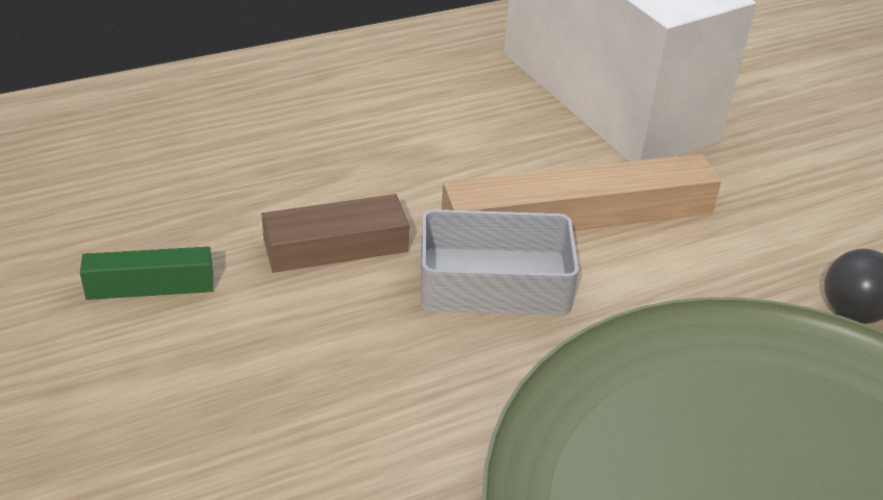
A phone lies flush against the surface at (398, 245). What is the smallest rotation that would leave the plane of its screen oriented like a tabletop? 90°
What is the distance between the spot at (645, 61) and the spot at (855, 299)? 0.183 m
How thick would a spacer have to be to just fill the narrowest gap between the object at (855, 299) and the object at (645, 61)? 0.136 m
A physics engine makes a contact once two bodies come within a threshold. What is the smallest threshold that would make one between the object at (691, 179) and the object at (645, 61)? 0.021 m
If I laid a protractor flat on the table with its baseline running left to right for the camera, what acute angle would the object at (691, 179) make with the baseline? 14°
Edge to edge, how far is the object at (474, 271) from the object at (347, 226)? 0.007 m
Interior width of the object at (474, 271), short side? 0.047 m
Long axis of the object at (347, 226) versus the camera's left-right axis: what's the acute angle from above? 16°
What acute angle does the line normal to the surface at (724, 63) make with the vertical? 90°
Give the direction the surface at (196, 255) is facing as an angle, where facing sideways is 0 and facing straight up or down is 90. 90°
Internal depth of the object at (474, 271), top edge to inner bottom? 0.027 m
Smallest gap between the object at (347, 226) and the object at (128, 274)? 0.031 m
